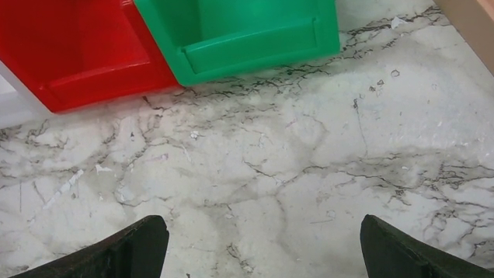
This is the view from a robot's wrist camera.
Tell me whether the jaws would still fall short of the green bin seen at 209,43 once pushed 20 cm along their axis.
No.
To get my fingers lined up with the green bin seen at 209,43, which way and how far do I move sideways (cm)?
3.8 cm to the left.
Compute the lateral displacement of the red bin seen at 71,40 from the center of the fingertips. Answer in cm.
17.7 cm to the left.
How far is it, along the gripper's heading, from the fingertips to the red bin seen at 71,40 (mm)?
Around 209 mm.
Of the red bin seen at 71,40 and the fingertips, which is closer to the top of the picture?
The red bin seen at 71,40.
